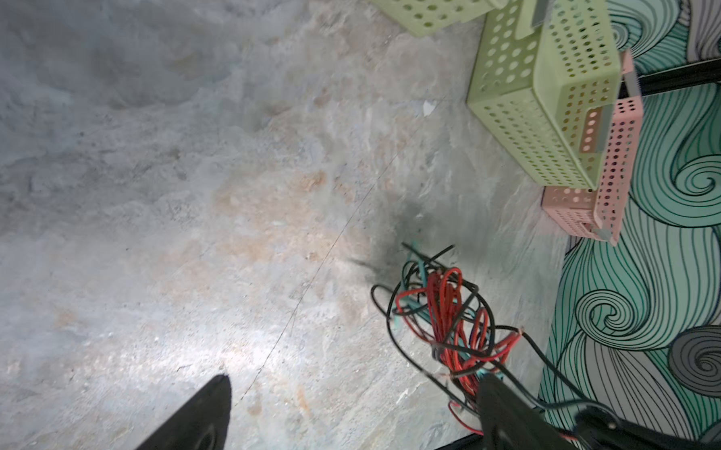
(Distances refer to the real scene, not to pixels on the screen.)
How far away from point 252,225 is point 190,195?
0.144ft

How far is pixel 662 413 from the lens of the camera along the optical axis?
53.8cm

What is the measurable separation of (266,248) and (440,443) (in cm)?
38.0

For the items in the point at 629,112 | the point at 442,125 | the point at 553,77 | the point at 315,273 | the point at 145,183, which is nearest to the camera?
the point at 145,183

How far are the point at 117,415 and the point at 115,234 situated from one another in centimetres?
10.4

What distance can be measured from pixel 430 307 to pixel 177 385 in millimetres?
190

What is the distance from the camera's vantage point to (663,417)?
1.758 ft

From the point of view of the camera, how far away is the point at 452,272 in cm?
23.2

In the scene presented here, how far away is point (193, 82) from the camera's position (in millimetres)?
171

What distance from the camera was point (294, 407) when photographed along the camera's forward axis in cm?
23.4

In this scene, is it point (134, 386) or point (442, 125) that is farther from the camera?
point (442, 125)

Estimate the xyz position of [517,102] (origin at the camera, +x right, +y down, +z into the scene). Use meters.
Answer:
(0.176, -0.128, 0.314)

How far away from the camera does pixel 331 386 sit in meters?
0.257

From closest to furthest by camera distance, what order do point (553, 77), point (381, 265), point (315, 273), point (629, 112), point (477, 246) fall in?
point (315, 273), point (381, 265), point (477, 246), point (553, 77), point (629, 112)

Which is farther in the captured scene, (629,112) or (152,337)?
(629,112)

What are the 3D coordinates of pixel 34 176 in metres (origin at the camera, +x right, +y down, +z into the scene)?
(-0.164, -0.023, 0.132)

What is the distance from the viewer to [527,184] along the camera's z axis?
488mm

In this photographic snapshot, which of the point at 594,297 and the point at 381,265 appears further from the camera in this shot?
the point at 594,297

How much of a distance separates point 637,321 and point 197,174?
84.0 cm

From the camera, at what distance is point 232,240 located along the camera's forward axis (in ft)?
0.630

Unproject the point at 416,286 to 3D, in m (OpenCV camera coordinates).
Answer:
(0.060, 0.064, 0.298)

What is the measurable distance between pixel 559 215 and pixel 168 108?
0.623 m

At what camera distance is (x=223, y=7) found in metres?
0.178
